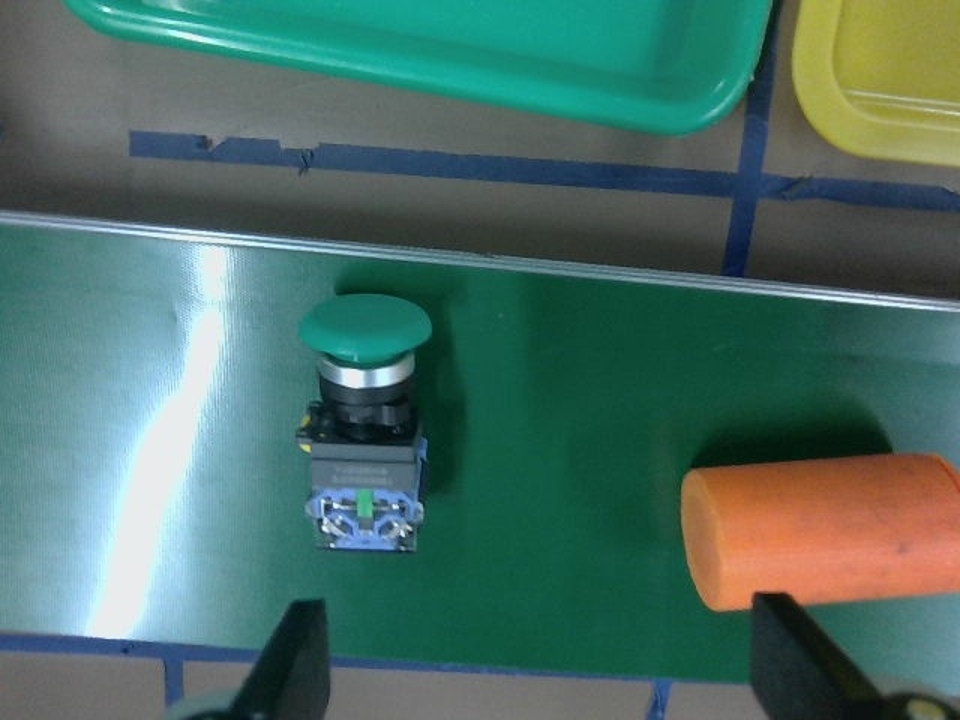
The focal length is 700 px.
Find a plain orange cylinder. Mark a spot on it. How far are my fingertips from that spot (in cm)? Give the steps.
Where the fingertips would meet: pixel (534, 611), depth: about 16.0 cm
Plain orange cylinder: pixel (848, 528), depth: about 21.4 cm
Forward = object depth - fingertip depth = 21.4 - 16.0 = 5.4 cm
Right of the fingertips: about 10.1 cm
Down from the fingertips: about -0.6 cm
Distance = sqrt(forward^2 + right^2 + down^2) = sqrt(5.4^2 + 10.1^2 + (-0.6)^2) = 11.5 cm
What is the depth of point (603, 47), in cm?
26.8
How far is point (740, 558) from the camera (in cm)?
21.1
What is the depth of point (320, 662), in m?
0.14
